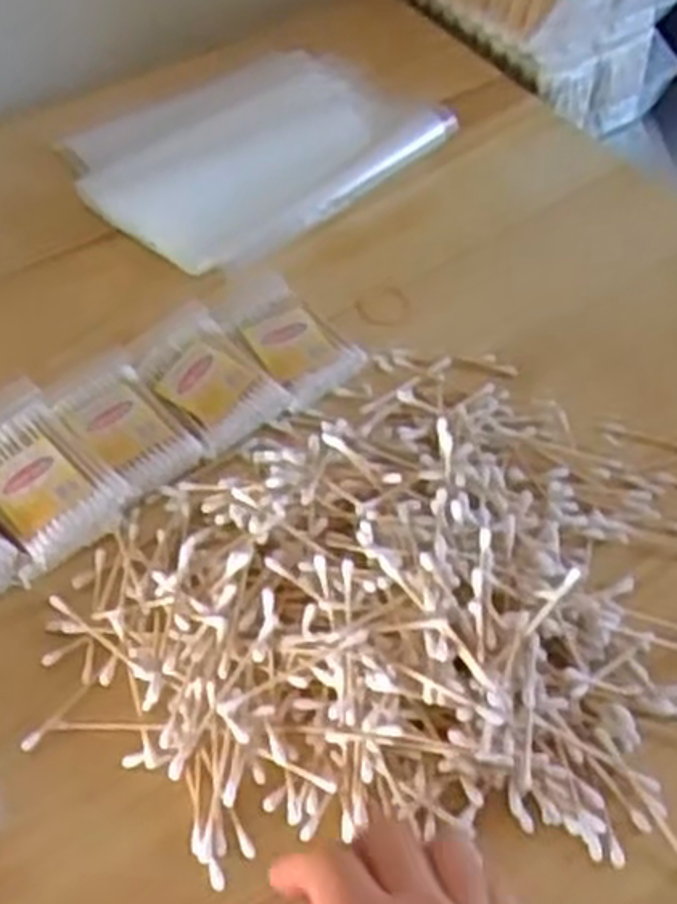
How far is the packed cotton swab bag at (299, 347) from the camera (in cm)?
66.1
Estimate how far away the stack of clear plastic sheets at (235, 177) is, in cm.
76.5
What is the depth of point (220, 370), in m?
0.63
